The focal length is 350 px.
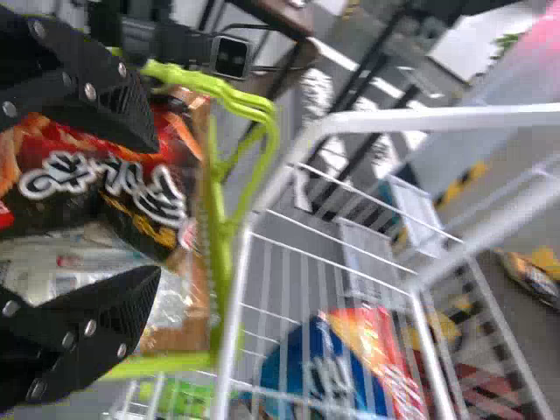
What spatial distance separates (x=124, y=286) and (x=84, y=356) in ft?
0.10

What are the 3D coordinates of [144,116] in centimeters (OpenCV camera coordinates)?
(-6.1, -4.0, 15.2)

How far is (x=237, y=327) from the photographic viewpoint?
30.5cm

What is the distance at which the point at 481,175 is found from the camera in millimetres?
1736

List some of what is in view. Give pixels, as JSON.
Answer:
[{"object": "dark-and-red bag", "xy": [136, 188]}]

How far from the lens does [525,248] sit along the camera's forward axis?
4.479ft

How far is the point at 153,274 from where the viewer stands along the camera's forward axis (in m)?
0.15

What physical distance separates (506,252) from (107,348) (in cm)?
131.9

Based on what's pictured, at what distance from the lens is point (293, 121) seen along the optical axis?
282.3cm

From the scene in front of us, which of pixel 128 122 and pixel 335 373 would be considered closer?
pixel 128 122

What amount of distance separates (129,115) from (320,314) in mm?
348

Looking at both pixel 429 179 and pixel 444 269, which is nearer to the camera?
pixel 444 269

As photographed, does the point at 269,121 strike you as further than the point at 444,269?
No

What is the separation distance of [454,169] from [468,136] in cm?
19.5

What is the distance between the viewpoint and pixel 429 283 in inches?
17.81

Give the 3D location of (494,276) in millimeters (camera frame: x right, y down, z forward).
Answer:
(648, 213, 1051)

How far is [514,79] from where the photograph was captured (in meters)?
1.64

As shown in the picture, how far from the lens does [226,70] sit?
0.41 metres
